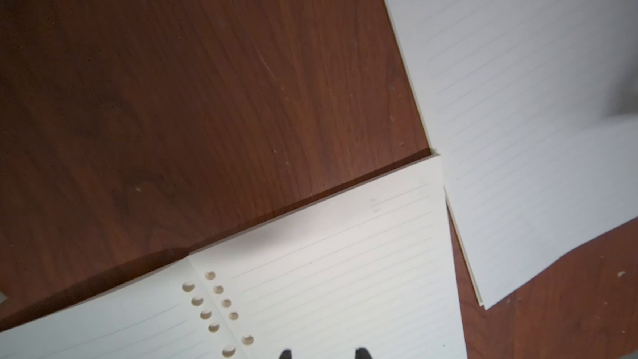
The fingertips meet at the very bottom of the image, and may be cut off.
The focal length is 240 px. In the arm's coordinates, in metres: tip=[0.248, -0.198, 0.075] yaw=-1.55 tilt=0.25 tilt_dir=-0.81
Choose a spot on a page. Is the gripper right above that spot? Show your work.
Page: pixel (335, 280)
Spot straight below the gripper: (310, 271)
Gap right in the picture ≈ 0.017 m
Gap up in the picture ≈ -0.007 m
Picture right, in the arm's axes = (cos(yaw), sin(yaw)) = (cos(-1.55), sin(-1.55)) = (0.021, -1.000)
Picture up, in the arm's axes = (-sin(yaw), cos(yaw)) = (1.000, 0.021)
Move = gap right × picture right + gap up × picture up = 0.017 × (0.021, -1.000) + (-0.007) × (1.000, 0.021) = (-0.007, -0.017) m
New position = tip + move = (0.248, -0.198) + (-0.007, -0.017) = (0.241, -0.215) m
Distance to move = √((-0.007)² + (-0.017)²) = 0.018 m
Lined up (within 0.02 m)? 0.018 < 0.02, so yes
